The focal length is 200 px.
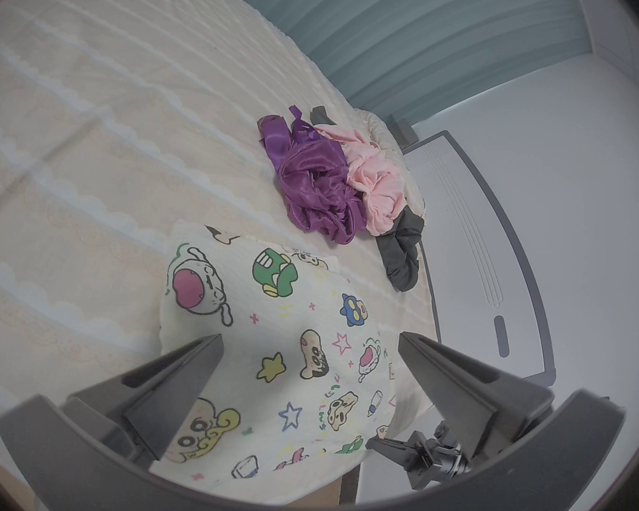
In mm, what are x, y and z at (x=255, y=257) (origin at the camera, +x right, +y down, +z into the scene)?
(-55, 2, 163)

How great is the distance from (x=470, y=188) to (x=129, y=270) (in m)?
1.227

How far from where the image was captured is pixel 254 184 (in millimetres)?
220

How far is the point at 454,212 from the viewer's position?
856 mm

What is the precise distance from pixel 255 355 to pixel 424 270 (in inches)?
35.26

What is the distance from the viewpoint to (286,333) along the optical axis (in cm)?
15.9

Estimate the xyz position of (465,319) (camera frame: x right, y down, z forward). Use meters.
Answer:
(0.579, 0.261, 0.660)

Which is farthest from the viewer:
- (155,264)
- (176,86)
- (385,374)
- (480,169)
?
(480,169)

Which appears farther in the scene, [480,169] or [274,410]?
[480,169]

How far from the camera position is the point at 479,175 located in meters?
0.821

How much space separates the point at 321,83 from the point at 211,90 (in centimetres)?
67.5

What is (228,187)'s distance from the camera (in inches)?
7.47

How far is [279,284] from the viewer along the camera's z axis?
17.3 cm

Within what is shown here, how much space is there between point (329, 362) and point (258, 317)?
90 millimetres

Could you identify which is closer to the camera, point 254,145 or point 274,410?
point 274,410

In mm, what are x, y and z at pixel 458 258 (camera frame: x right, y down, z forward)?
(623, 21, 775)

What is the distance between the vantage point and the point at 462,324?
2.171 feet

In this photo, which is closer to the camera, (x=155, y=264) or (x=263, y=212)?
(x=155, y=264)

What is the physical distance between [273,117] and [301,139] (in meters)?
0.067

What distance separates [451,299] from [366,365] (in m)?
0.708

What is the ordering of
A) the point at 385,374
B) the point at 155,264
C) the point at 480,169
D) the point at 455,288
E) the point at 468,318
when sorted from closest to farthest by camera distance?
the point at 155,264 < the point at 385,374 < the point at 468,318 < the point at 455,288 < the point at 480,169

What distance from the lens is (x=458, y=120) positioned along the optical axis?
3.334 ft

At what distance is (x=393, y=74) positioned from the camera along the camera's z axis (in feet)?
3.218
